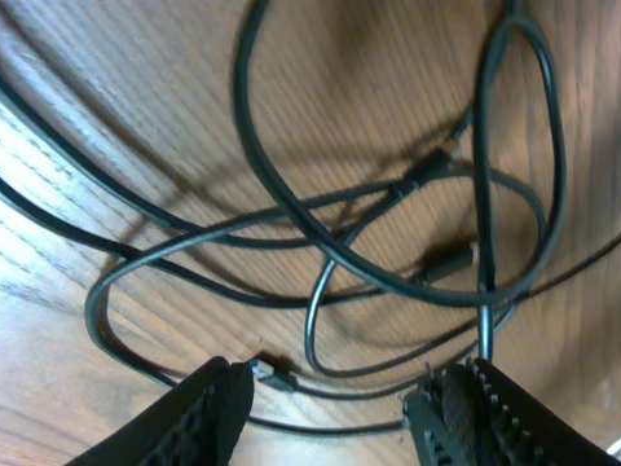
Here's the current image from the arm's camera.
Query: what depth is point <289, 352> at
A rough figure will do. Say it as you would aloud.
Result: twenty-four centimetres
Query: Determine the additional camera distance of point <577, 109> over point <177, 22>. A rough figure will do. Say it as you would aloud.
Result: six centimetres
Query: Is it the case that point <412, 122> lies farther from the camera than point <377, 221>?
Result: nope
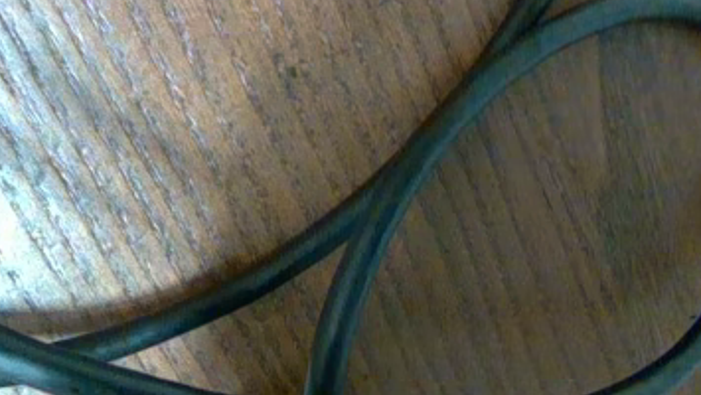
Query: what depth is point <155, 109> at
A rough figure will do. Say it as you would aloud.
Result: eight centimetres
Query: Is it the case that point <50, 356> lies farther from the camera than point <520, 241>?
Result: nope
